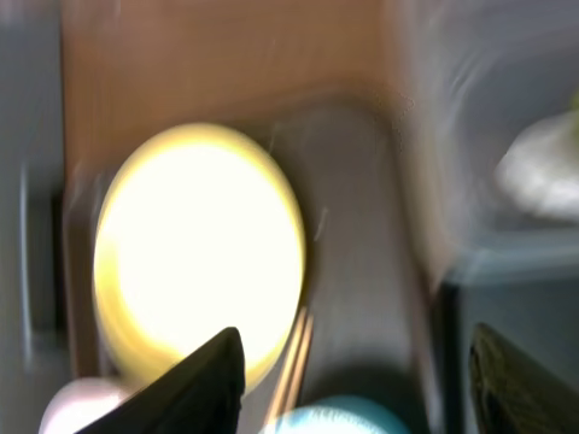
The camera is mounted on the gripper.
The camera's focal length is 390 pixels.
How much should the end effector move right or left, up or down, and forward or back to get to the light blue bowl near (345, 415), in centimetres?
Left 0.2 cm, down 12.8 cm, forward 8.5 cm.
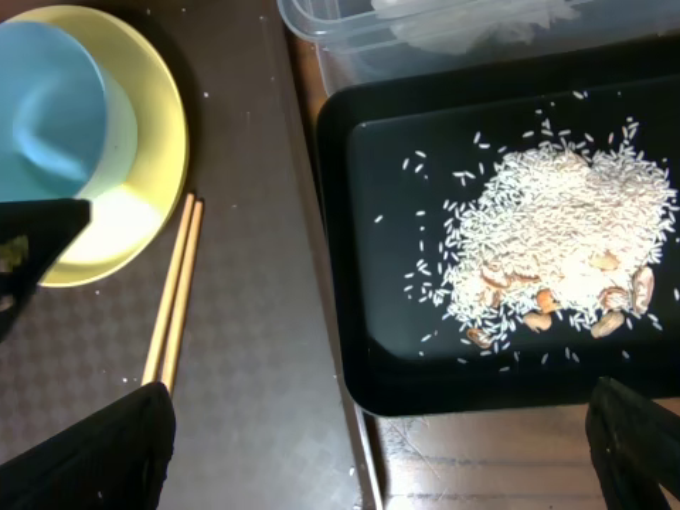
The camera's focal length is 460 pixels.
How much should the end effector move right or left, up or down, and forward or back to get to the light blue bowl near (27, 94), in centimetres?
Left 23.9 cm, up 4.0 cm, forward 25.8 cm.
